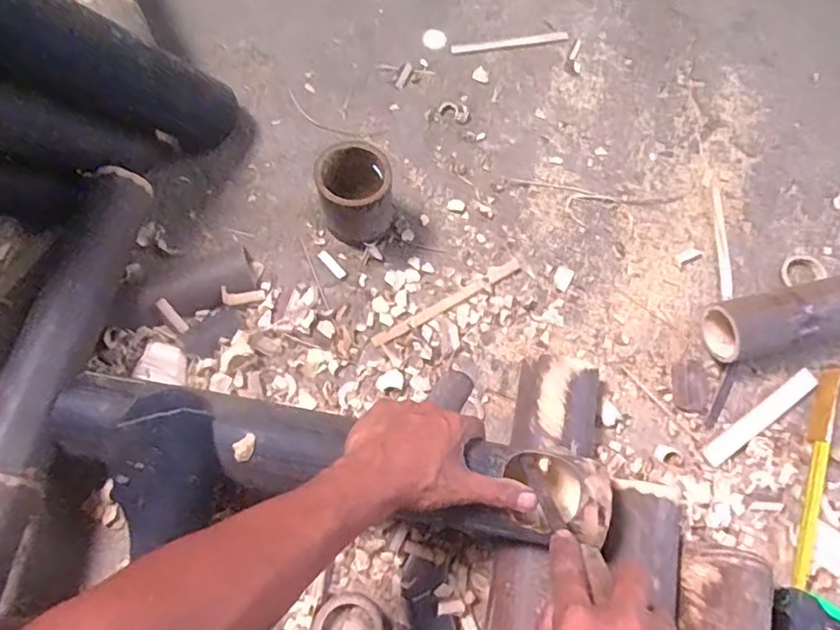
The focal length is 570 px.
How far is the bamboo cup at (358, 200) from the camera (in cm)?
63.3
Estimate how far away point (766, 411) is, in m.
0.616
